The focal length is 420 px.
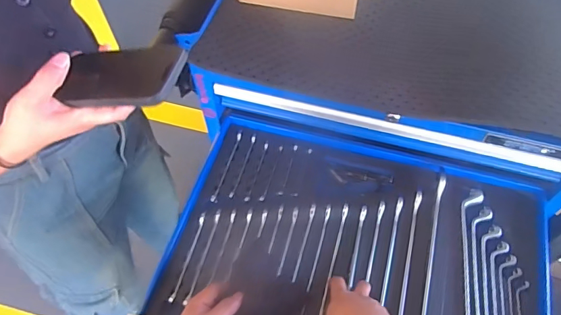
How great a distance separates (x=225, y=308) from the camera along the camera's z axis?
0.532m

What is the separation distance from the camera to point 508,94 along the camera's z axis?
0.613 metres

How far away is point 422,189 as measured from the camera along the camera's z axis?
709 millimetres

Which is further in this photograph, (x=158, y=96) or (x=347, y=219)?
(x=347, y=219)

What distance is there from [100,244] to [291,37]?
51.3cm

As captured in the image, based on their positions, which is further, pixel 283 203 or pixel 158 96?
pixel 283 203

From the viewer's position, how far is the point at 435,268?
2.106 ft

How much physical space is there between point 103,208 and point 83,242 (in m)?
0.069

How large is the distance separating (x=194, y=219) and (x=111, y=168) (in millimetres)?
187

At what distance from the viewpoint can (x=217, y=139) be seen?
79.5 centimetres

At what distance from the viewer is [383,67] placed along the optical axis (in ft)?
2.198

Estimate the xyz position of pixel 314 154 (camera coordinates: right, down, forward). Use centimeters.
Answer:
(6.4, -0.4, 77.9)

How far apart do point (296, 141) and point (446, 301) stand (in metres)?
0.374

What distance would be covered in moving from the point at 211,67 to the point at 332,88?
19.0cm

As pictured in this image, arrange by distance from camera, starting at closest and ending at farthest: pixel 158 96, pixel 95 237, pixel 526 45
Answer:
pixel 158 96 < pixel 526 45 < pixel 95 237

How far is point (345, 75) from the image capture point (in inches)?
26.28

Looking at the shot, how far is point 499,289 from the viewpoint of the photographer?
638mm

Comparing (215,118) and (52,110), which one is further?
(215,118)

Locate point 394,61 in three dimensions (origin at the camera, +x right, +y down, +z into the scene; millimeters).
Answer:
(182, -152, 676)

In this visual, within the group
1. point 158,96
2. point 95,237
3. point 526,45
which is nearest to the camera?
point 158,96

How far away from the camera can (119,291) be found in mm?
902

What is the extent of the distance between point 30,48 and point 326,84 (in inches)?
15.63

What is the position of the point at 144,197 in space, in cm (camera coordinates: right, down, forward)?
(-32.1, 9.8, 102.2)
